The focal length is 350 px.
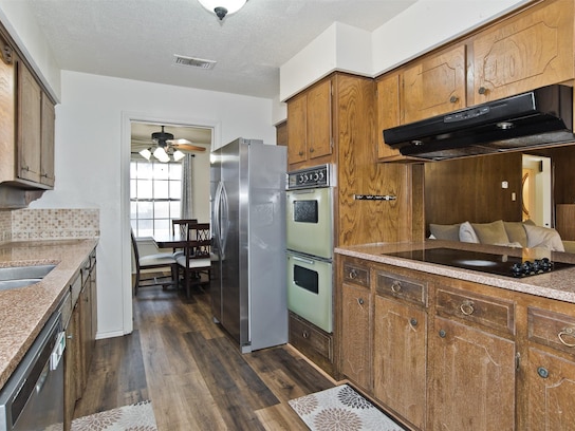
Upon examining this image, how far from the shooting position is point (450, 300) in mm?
1605

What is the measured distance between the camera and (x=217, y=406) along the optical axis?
7.15 feet

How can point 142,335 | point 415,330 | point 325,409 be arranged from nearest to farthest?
point 415,330, point 325,409, point 142,335

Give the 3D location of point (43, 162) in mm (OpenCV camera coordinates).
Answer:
(-1854, -406, 2757)

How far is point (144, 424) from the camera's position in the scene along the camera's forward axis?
2.01 meters

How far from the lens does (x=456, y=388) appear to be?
5.12ft

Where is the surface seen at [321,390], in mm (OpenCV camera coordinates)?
(228, 1153, 2328)

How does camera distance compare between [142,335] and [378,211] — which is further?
[142,335]

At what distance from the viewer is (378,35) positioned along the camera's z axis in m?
2.47

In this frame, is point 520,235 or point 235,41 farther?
point 520,235

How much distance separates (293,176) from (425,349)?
1.67 metres

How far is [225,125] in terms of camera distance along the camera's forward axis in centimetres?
389

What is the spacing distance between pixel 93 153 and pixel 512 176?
476 cm

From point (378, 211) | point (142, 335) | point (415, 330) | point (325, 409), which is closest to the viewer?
point (415, 330)

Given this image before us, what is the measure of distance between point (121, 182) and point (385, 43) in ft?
8.69

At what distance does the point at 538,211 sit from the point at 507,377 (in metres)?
3.25

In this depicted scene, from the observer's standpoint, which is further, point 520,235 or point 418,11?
point 520,235

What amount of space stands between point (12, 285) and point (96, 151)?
75.9 inches

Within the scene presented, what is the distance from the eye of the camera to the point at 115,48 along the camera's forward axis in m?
2.80

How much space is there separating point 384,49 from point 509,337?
1.96 meters

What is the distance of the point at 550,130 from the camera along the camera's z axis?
1566 millimetres

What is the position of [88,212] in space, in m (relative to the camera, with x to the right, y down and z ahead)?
(-1.85, -0.02, 3.36)

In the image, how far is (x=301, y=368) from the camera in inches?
105
